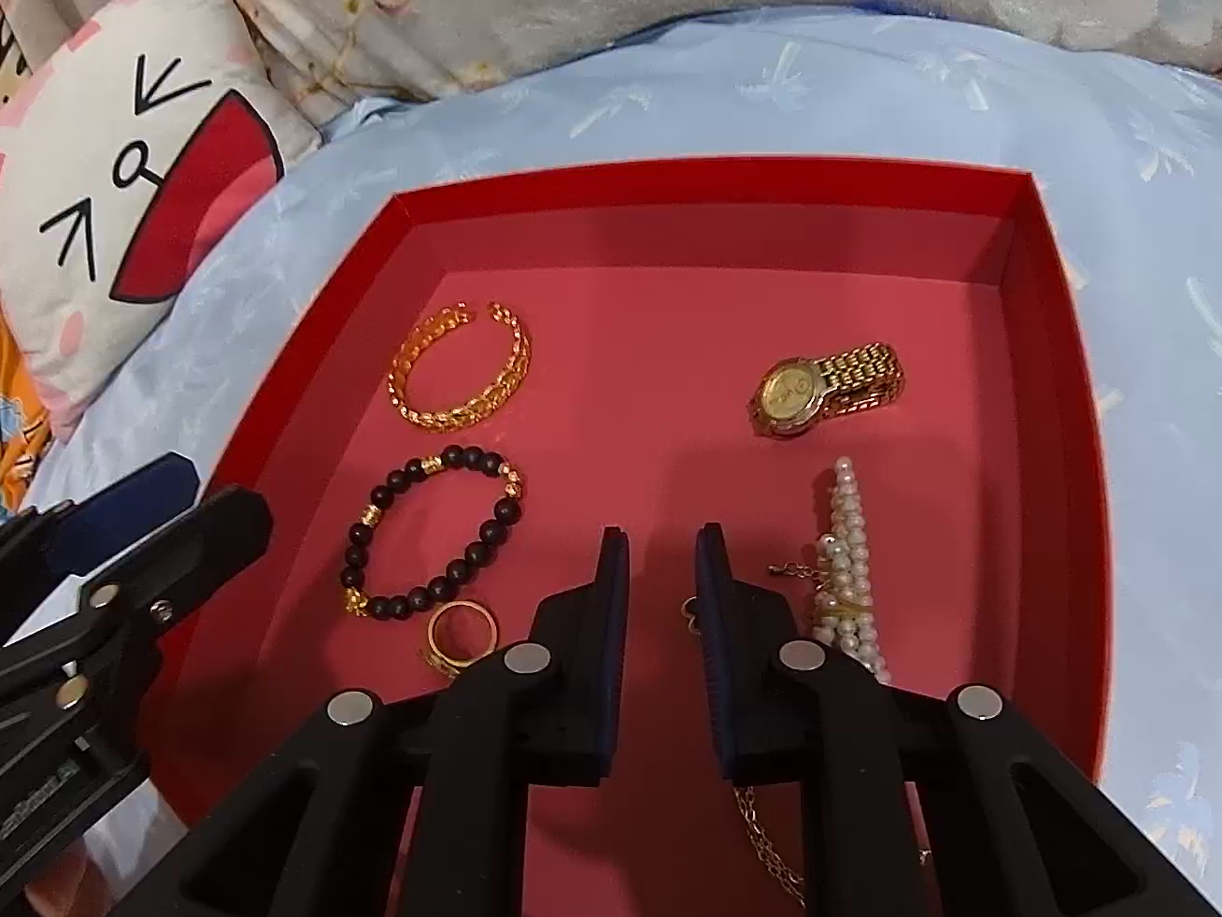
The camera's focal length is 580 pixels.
How must the gold watch near (800, 389) translate in the camera frame (left/right, up/down, forward/back) to arrive where the red tray near (660, 283) is?
[A] 3.9 cm to the left, 4.0 cm up, 4.9 cm forward [B] 3.9 cm to the left, 4.0 cm down, 4.9 cm forward [C] 3.9 cm to the right, 4.0 cm up, 4.9 cm forward [D] 3.9 cm to the right, 4.0 cm down, 4.9 cm forward
[A]
Assess: is the gold watch too wide for a finger spread of 3 cm?
[A] No [B] Yes
[A]
